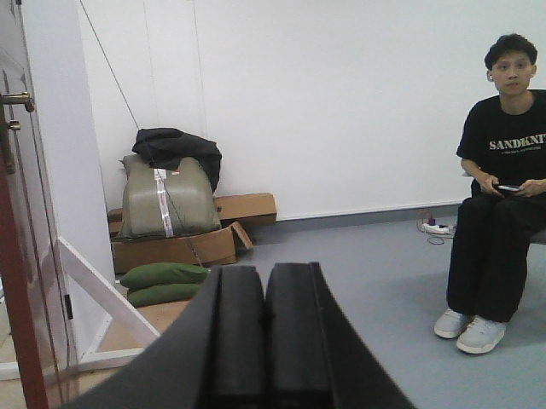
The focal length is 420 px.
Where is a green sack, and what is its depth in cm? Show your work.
Pixel: (145, 276)
Edges: (163, 263), (164, 284)
Apparent size = √((164 - 163)² + (284 - 263)²) = 21 px
True size ≈ 11.4 cm
Distance = focal length × true size / apparent size = 420 × 11.4 / 21 = 228.0 cm
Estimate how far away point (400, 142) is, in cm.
336.2
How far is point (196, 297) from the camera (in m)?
0.106
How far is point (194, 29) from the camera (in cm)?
304.0
